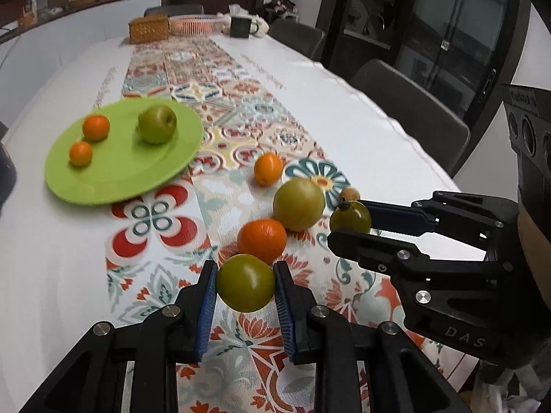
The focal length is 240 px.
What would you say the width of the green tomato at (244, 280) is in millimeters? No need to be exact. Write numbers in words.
thirty millimetres
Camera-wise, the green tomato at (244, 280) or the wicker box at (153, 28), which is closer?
the green tomato
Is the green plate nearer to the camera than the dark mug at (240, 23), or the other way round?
the green plate
